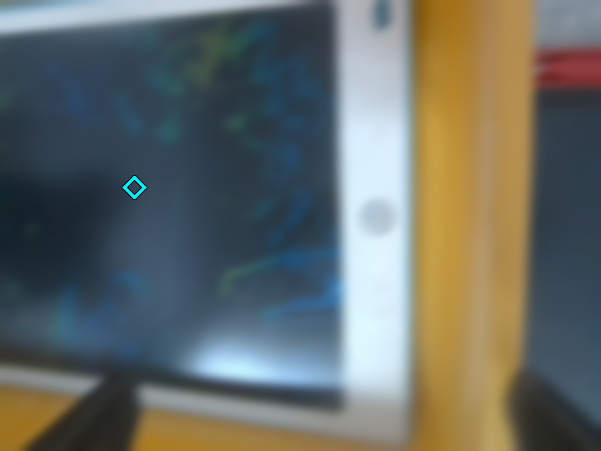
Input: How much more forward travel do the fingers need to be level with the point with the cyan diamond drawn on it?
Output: approx. 8.1 cm
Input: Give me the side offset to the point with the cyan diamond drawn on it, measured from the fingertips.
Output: left 8.3 cm
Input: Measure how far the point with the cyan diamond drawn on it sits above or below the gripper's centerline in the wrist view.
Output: up 0.9 cm
